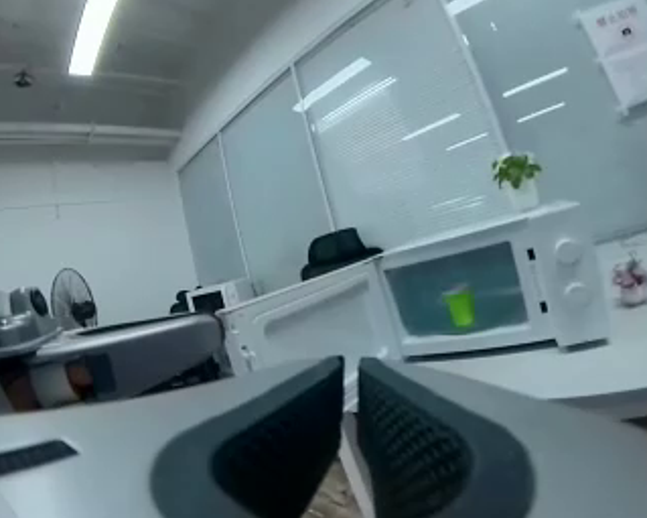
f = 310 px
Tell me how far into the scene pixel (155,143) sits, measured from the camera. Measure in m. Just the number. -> 3.12
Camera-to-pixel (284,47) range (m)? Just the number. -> 1.88
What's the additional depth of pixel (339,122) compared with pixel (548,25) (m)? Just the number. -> 0.84
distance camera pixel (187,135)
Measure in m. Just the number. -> 3.01
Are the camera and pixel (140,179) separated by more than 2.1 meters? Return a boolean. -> True
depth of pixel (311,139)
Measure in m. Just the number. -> 1.88
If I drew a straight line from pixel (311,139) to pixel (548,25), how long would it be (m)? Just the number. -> 1.48
